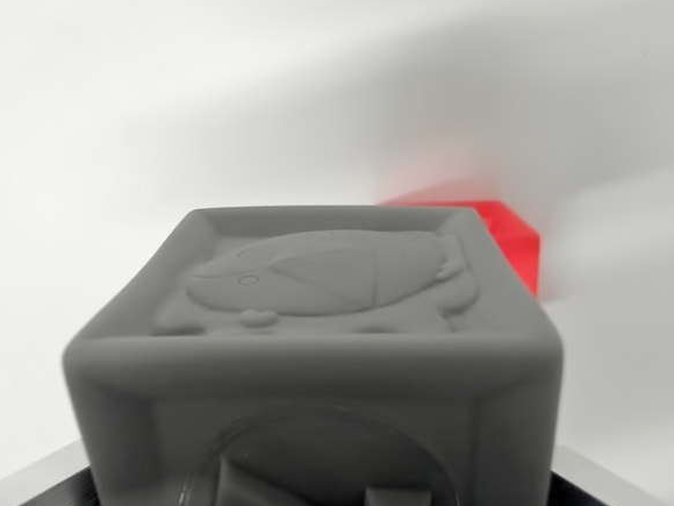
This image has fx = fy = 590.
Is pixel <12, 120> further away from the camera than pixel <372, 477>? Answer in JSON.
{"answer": true}
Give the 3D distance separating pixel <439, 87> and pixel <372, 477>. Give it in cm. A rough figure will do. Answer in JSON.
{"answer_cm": 19}
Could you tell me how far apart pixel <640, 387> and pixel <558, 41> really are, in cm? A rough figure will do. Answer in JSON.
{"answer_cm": 16}
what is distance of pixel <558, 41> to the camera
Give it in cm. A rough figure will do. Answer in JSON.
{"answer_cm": 23}
